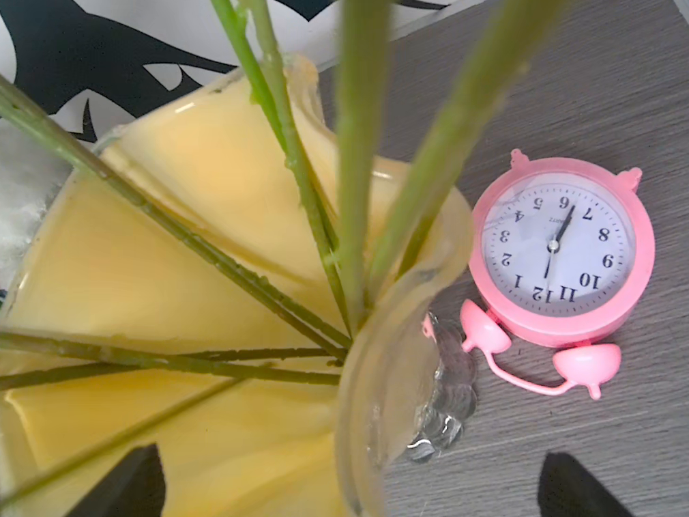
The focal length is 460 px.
Prompt: fingertips—the vase located at (109, 285) distance?
Response: around 11.2 cm

Prompt: fingertips—the pink alarm clock located at (566, 253) distance?
Response: around 22.4 cm

